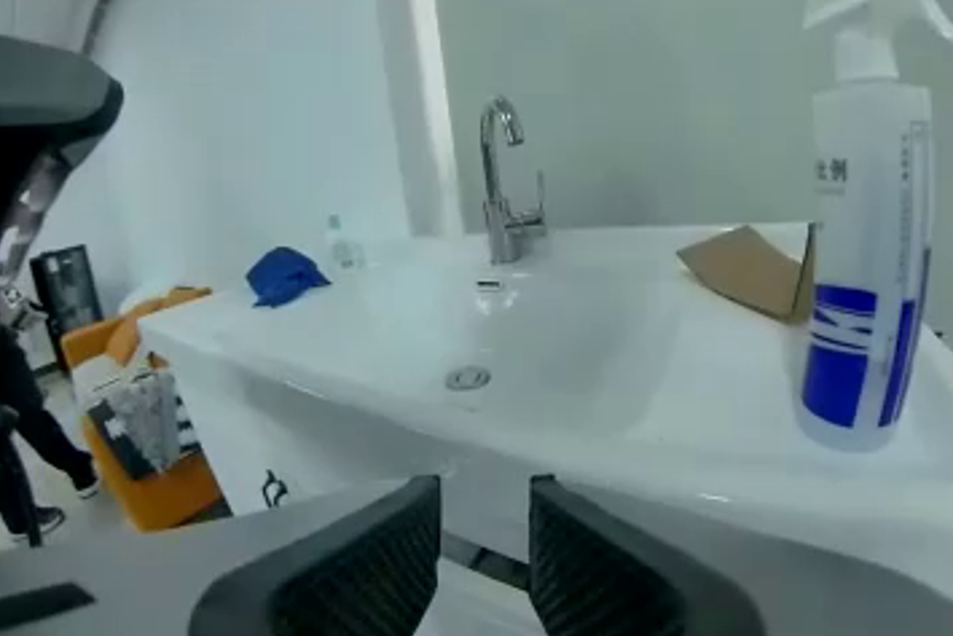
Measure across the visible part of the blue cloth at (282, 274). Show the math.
Real size ≈ 12.5 cm
Endpoints: (254, 289), (312, 260)
Size in the image = √((312 - 254)² + (289 - 260)²) = 65 px
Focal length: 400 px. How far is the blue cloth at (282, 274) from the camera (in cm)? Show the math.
Distance = focal length × real size / size in the image = 400 × 12.5 / 65 = 76.9 cm
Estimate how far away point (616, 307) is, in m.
0.48
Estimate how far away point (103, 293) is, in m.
2.96
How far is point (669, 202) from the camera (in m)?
0.74
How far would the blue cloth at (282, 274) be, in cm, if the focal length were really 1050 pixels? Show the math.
Distance = focal length × real size / size in the image = 1050 × 12.5 / 65 = 201.9 cm
